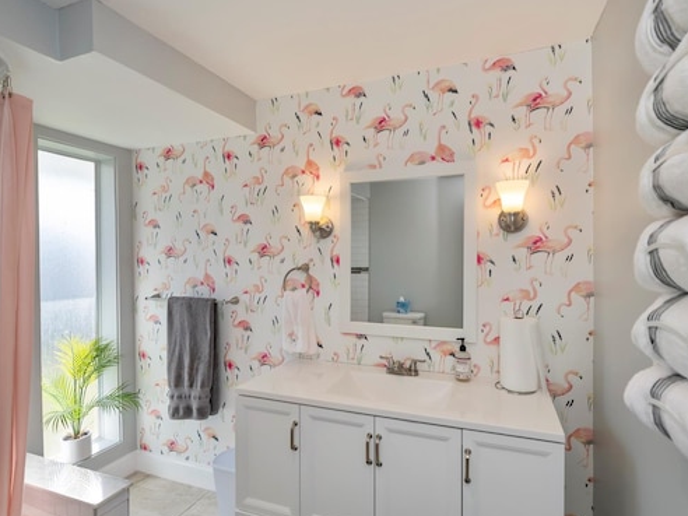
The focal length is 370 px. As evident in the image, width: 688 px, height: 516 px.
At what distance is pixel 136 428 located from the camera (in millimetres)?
2706

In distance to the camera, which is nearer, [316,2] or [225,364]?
[316,2]

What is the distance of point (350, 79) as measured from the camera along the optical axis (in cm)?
203

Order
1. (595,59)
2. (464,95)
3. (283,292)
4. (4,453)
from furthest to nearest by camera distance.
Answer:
(283,292)
(464,95)
(595,59)
(4,453)

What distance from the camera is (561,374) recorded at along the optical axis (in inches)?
65.8

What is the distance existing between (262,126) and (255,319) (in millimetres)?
1213

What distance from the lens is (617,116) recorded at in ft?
4.21

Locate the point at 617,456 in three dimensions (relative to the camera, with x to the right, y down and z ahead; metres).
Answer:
(1.04, 0.75, 1.32)

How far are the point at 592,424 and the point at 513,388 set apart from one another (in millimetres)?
430

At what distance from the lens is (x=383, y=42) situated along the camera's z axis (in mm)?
1688

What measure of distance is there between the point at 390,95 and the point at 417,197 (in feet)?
1.92

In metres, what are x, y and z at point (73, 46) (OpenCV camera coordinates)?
(-1.04, -0.81, 1.48)

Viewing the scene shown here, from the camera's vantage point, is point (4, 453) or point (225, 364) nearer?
point (4, 453)

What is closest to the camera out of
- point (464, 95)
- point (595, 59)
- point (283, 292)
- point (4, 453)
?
point (4, 453)

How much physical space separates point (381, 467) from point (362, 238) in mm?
1135

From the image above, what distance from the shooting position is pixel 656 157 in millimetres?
622

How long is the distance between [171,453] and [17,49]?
7.97 ft

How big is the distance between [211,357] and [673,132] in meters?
2.39

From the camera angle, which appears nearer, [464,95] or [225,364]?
[464,95]

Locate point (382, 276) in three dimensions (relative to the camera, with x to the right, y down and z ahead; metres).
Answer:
(0.22, 0.10, 2.03)

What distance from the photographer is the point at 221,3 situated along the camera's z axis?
1464mm

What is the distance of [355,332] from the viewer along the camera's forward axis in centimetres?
207

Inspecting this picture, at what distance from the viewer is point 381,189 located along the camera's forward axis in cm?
202
